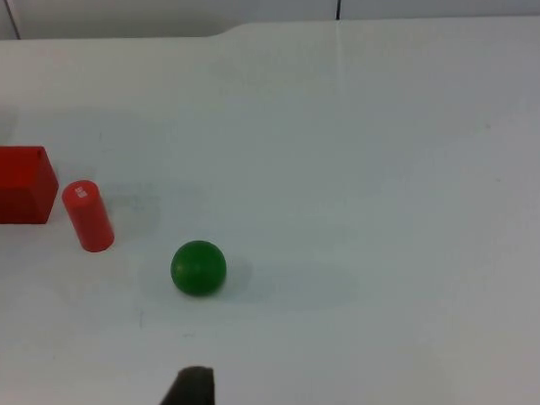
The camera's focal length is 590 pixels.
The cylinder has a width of 2.8 centimetres.
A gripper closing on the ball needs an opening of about 4.3 centimetres.
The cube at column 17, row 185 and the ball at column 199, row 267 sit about 17.0 centimetres from each other.
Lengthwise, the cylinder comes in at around 6.4 centimetres.
